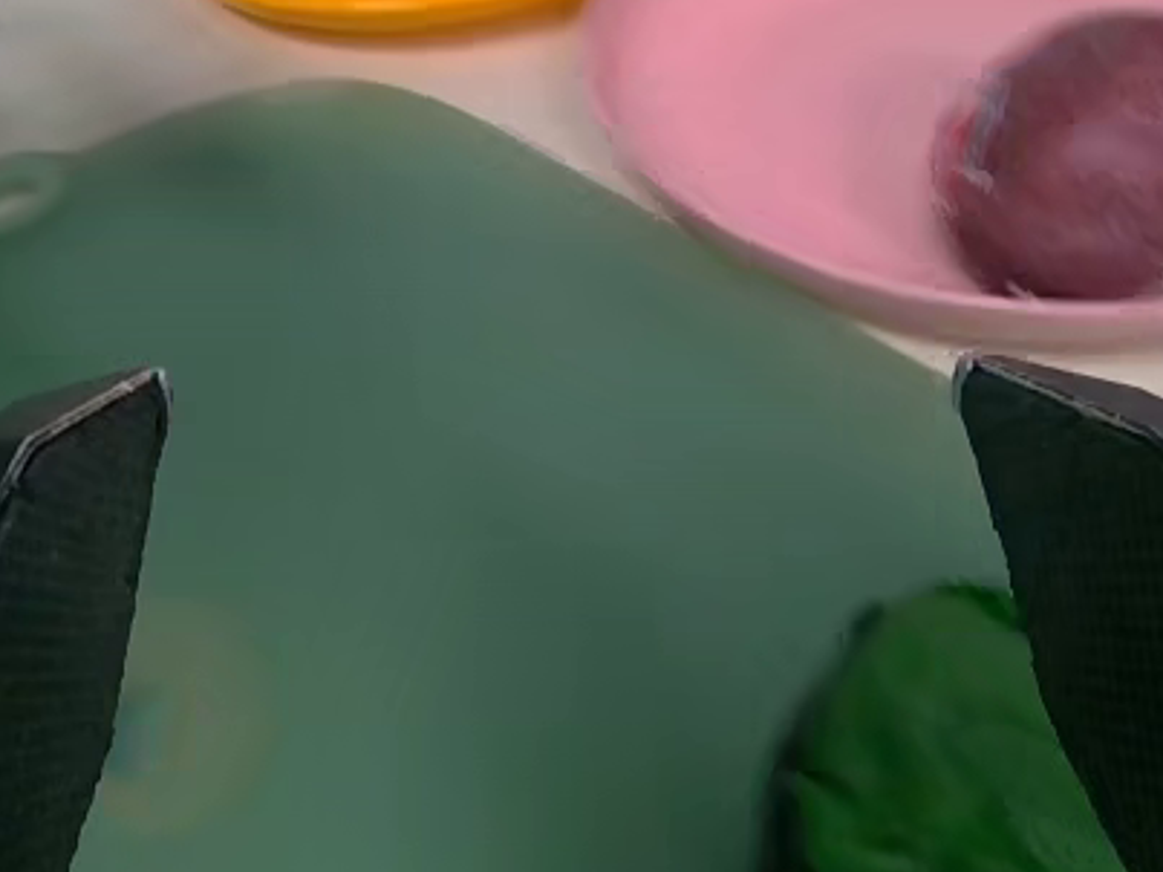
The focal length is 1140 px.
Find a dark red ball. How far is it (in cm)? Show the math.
Location: (1112, 166)
Opposite edges: (1113, 15), (1113, 298)
Size in the image = 298 − 15 = 283 px
Real size ≈ 5.3 cm
Depth = focal length × real size / size in the image = 1140 × 5.3 / 283 = 21.3 cm
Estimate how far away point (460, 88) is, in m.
0.32
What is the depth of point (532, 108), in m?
0.31
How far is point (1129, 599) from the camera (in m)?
0.08
